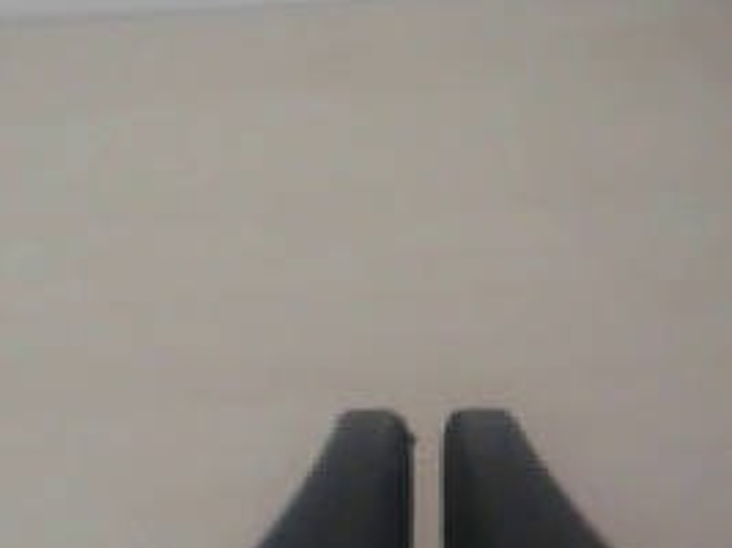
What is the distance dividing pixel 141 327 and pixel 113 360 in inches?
0.73

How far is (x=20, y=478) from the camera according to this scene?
0.409 m

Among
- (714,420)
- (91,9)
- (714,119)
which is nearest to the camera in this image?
(714,420)

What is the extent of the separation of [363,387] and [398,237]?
3.35 inches

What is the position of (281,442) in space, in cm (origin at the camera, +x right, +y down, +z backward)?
(-2.5, 5.0, -41.1)

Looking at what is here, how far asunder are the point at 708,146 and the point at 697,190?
0.033 m

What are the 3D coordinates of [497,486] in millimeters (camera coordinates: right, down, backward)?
(10, 16, -100)

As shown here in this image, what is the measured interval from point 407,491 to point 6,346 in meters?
0.385

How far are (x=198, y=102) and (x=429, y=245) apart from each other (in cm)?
16.0

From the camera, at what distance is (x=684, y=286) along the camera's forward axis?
1.485ft

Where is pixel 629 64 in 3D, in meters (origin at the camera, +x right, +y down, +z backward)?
(0.117, -0.093, -0.588)

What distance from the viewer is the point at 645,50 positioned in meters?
0.599

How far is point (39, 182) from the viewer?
21.73 inches

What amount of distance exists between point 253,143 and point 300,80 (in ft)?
0.185

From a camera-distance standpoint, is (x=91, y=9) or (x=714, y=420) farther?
(x=91, y=9)

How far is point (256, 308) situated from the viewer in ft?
1.534

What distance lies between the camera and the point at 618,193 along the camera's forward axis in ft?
1.654

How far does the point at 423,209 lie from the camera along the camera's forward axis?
0.507 metres

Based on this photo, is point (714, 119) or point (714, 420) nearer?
point (714, 420)

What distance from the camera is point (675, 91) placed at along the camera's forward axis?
563 millimetres

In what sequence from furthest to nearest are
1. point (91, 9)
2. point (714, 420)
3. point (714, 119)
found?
point (91, 9), point (714, 119), point (714, 420)

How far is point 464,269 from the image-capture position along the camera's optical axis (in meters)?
0.473
